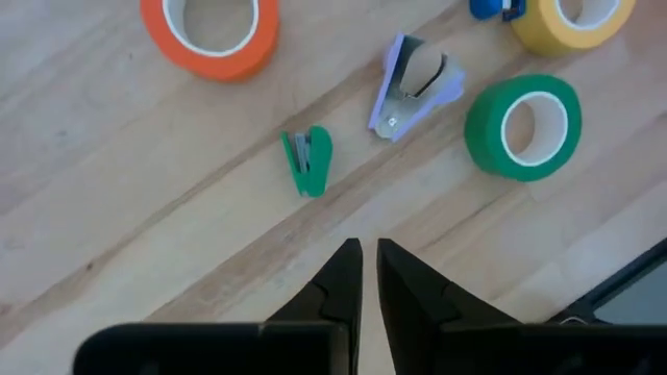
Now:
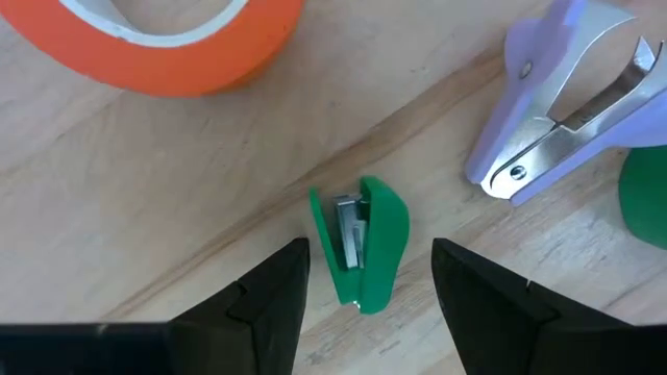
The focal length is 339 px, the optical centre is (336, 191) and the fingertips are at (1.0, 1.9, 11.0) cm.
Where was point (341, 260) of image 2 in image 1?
[298, 168]
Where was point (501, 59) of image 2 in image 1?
[381, 64]
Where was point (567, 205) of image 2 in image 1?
[435, 148]
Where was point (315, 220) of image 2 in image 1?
[285, 148]
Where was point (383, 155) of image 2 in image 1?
[322, 117]
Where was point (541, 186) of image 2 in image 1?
[406, 129]
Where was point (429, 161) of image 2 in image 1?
[349, 119]
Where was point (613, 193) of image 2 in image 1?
[462, 141]
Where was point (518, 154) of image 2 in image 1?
[391, 111]
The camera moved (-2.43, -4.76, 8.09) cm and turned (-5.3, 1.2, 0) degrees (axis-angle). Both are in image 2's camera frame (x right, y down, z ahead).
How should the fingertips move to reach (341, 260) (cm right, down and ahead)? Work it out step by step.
Same point in image 1: (298, 168)
Lens distortion: small
Corrected for the turn = (298, 168) rotated by (5.3, -1.2, 0) degrees = (290, 136)
Disparity in y = 136 − 260 = -124 px
Pixels from centre = 136 − 191 = -55 px
Depth = (focal length × move down − pixels from centre × move ahead) / disparity = (339 × (-4.76) − (-55) × 8.09) / (-124) = (-1613.64 − (-444.95)) / (-124) = -1168.69 / (-124) = 9.4 cm
Right of the camera = (x − centre x) × depth / focal length = (341 − 336) × 9.4 / 339 = 0.1 cm
Down from the camera = (y − centre y) × depth / focal length = (260 − 191) × 9.4 / 339 = 1.9 cm
Offset = (right, down, depth) − fingertips = (0.1, 1.9, 9.4) − (1.0, 1.9, 11.0) = (-0.9, 0.0, -1.6) cm
Is that point where the fingertips would close? yes
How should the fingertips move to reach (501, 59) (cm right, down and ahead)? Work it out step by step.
Same point in image 1: (381, 64)
Lens distortion: small
Corrected for the turn = (381, 64) rotated by (5.3, -1.2, 0) degrees = (375, 27)
Disparity in x = 375 − 501 = -126 px
Pixels from centre = 375 − 336 = 39 px
Depth = (focal length × move right − pixels from centre × move ahead) / disparity = (339 × (-2.43) − 39 × 8.09) / (-126) = (-823.77 − 315.51) / (-126) = -1139.28 / (-126) = 9.0 cm
Right of the camera = (x − centre x) × depth / focal length = (501 − 336) × 9.0 / 339 = 4.4 cm
Down from the camera = (y − centre y) × depth / focal length = (59 − 191) × 9.0 / 339 = -3.5 cm
Offset = (right, down, depth) − fingertips = (4.4, -3.5, 9.0) − (1.0, 1.9, 11.0) = (3.4, -5.4, -2.0) cm
Is that point where the fingertips would close? no
